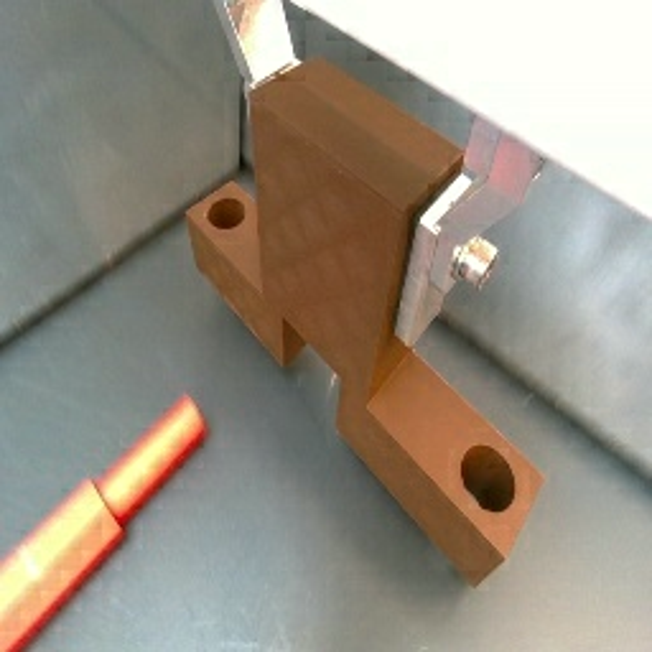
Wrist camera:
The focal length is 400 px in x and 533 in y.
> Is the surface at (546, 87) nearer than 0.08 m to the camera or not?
Yep.
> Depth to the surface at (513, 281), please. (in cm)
20.7 cm.
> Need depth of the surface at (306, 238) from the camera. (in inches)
About 5.7 in.
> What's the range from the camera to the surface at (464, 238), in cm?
It's roughly 11.0 cm from the lens.
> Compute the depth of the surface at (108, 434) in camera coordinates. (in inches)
7.6 in from the camera.
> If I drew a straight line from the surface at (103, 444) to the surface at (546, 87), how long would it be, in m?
~0.201 m
